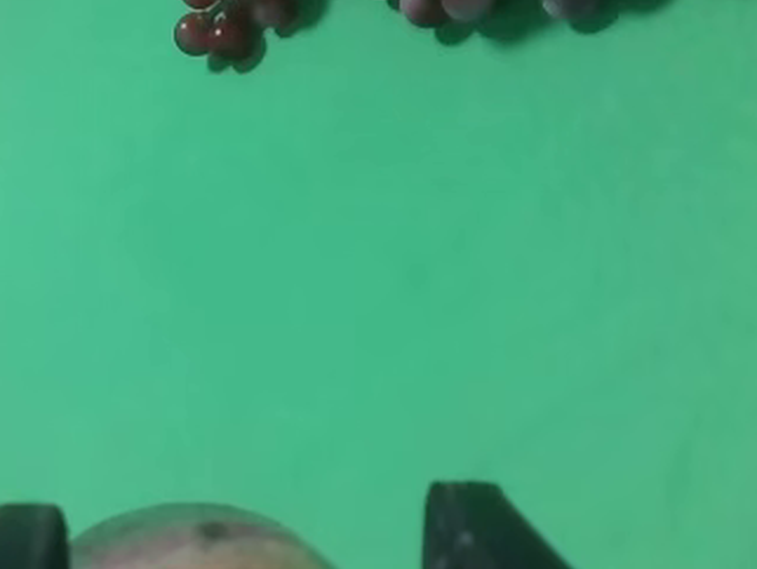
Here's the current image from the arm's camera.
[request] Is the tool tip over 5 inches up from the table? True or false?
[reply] True
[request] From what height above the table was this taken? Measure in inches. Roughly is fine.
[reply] About 13 inches
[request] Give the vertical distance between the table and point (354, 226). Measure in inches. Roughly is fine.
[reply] About 0 inches
